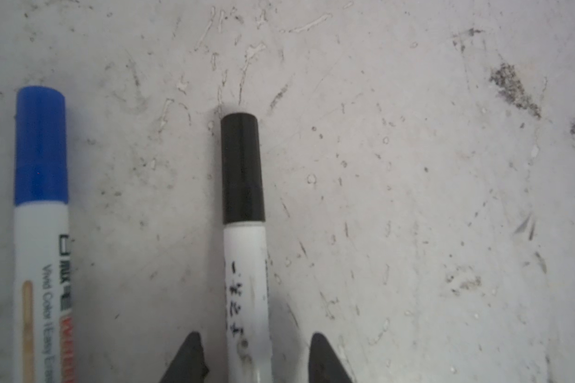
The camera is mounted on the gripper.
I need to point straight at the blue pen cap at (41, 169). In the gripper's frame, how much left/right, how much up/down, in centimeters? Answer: 6.5 centimetres left and 4.7 centimetres up
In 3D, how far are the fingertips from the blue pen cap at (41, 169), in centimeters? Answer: 8.3 centimetres
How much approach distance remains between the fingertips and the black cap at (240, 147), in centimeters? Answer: 3.4 centimetres
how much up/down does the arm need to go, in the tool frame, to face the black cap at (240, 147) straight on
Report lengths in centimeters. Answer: 4.8 centimetres up
